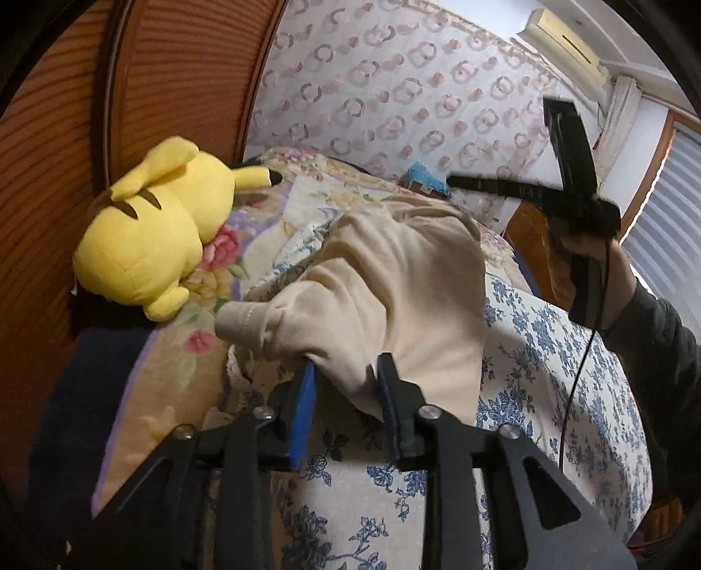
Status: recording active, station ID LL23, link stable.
**does the blue-flowered sheet @ (547, 373) sit further than 0.1 meters away from the lens**
yes

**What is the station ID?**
The station ID is LL23.

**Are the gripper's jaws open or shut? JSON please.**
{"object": "gripper jaws", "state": "open"}

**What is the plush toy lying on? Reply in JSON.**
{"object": "yellow plush toy", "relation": "on", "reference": "rose-patterned blanket"}

**The surface at (290, 119) or the surface at (461, 323): which one is nearer the camera? Tell me briefly.**
The nearer one is the surface at (461, 323).

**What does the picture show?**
A black gripper faces a crumpled cream garment on a bed with floral covers and a yellow plush toy, while a hand at the right holds another black device.

